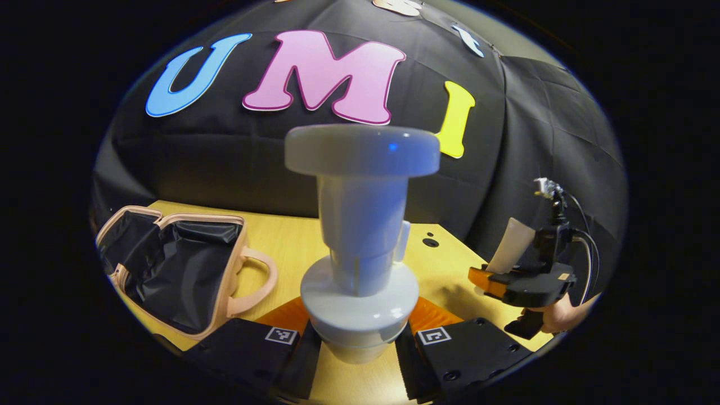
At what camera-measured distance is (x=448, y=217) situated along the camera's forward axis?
2.329ft

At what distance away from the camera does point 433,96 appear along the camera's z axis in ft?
1.419

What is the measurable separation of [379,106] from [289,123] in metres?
0.225

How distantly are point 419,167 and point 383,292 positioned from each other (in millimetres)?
64

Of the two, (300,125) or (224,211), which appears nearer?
(300,125)

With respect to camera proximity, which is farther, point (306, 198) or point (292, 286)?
point (306, 198)

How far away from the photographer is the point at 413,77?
0.386 metres

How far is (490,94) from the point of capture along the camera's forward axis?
0.498 m

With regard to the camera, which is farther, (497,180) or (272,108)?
(497,180)

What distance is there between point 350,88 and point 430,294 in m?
0.559

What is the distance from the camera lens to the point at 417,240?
1.825ft

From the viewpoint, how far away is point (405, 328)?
0.261ft

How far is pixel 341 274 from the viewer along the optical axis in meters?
0.068

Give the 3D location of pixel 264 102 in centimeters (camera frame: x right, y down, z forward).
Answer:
(-22.5, -26.6, 30.0)

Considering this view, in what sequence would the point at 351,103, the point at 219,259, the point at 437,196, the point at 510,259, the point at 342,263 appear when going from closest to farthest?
1. the point at 342,263
2. the point at 510,259
3. the point at 219,259
4. the point at 351,103
5. the point at 437,196

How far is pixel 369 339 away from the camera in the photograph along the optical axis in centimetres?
6.6

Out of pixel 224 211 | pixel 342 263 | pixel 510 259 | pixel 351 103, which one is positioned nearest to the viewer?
pixel 342 263

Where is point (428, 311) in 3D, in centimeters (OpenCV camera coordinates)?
(4.2, 7.7, 9.4)

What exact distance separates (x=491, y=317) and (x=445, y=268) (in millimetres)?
214

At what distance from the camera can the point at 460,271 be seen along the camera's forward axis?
41.8 cm

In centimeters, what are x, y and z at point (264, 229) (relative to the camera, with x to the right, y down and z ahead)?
(-26.5, 6.9, 43.0)

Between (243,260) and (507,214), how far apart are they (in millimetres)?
973

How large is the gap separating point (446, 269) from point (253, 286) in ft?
1.466
